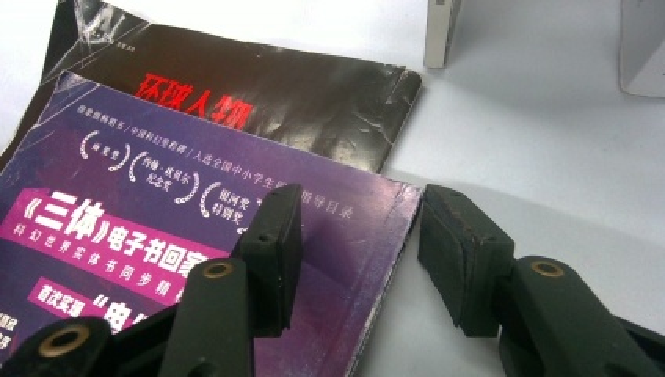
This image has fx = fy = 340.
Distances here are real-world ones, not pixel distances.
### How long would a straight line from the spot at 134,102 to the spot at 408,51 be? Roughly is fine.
13 cm

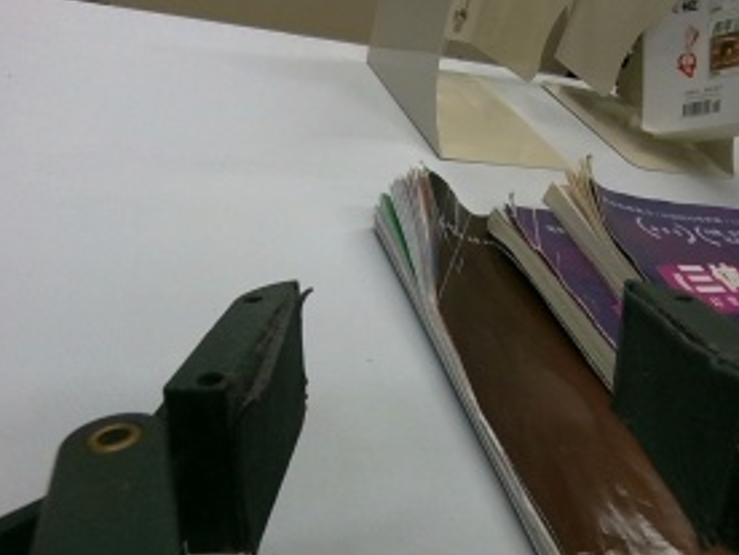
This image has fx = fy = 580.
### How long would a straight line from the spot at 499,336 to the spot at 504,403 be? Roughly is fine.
3 cm

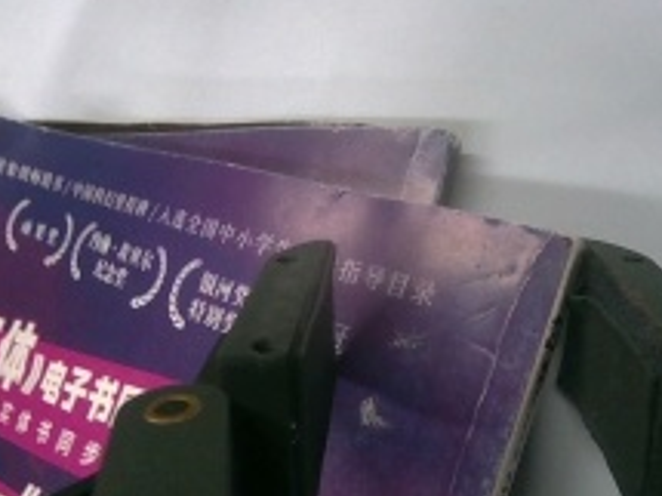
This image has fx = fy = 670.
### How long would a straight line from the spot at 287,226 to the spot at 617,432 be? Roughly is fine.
6 cm

